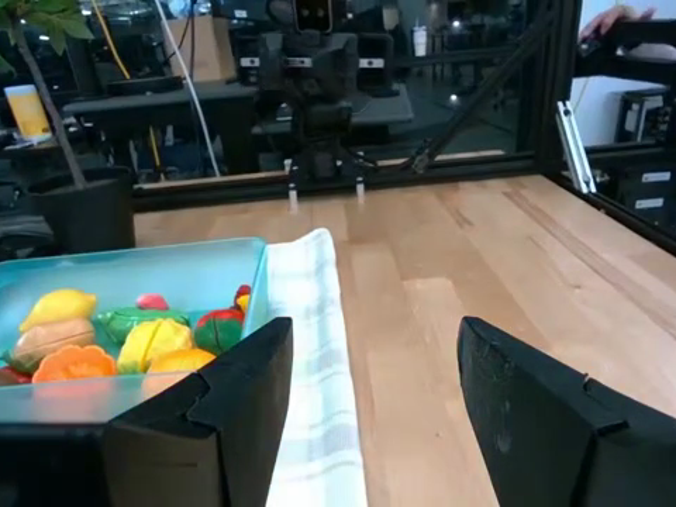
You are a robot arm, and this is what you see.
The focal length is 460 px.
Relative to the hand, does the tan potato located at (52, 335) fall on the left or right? left
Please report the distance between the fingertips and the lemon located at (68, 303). My estimate: 360 millimeters.
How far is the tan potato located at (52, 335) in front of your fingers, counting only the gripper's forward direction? 221 millimeters along the approach axis.
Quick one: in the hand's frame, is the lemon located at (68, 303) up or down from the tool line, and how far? The up/down offset of the lemon located at (68, 303) from the tool axis, in gripper coordinates, is 110 millimeters down.
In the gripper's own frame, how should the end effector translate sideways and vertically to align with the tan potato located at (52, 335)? It's 238 millimeters to the left and 126 millimeters down.
